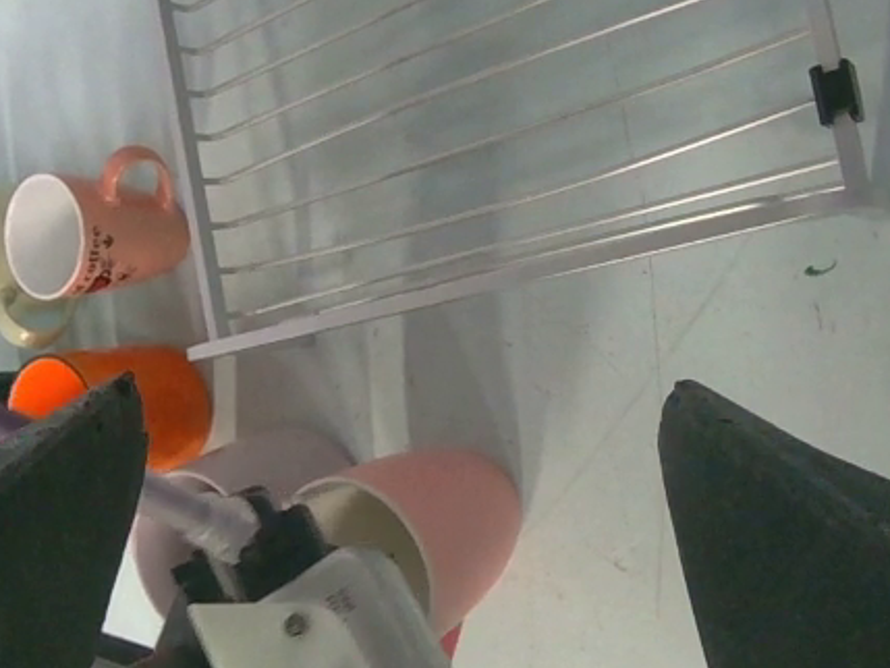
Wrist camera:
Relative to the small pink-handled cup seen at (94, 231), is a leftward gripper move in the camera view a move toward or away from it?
toward

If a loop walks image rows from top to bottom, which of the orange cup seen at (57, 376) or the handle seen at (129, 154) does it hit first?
the handle

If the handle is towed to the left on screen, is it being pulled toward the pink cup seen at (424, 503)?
no

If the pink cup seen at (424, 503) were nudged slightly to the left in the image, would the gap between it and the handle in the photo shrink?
yes

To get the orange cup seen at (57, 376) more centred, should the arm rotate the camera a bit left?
yes

